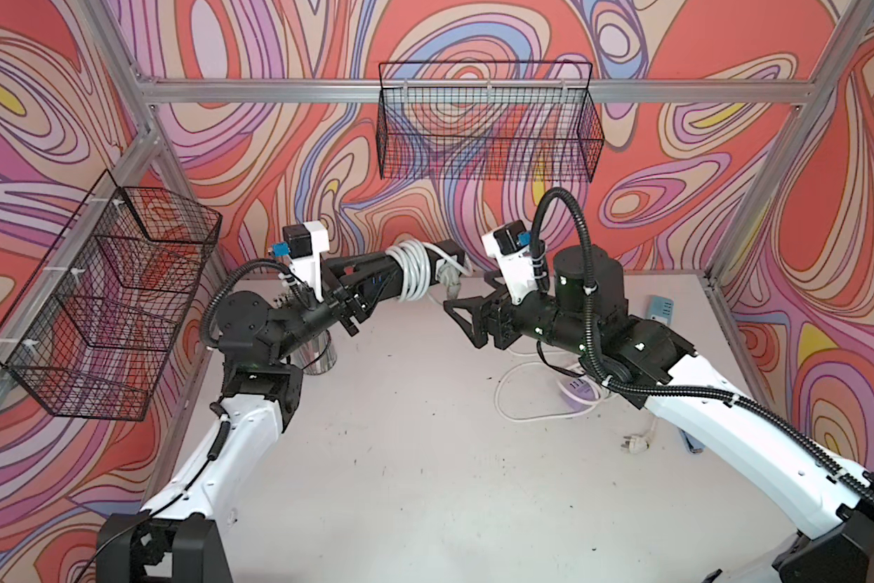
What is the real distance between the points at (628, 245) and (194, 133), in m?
0.95
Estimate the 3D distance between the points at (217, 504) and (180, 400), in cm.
69.4
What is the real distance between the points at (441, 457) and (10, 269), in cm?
68.7
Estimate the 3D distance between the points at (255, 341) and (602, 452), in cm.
65.7
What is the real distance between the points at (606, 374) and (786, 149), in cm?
78.6
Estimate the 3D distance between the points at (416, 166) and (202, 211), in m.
0.42
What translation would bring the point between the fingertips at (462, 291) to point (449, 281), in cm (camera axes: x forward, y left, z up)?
0.9, 1.8, 1.5
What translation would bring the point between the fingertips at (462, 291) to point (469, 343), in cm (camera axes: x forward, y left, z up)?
-5.2, -0.7, -6.9
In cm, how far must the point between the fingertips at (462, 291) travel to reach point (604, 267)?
23.3
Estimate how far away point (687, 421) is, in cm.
49.9
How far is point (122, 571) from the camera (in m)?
0.42
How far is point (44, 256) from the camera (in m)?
0.67
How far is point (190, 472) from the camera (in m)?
0.48
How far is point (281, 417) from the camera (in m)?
0.60
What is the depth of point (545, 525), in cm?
86.6
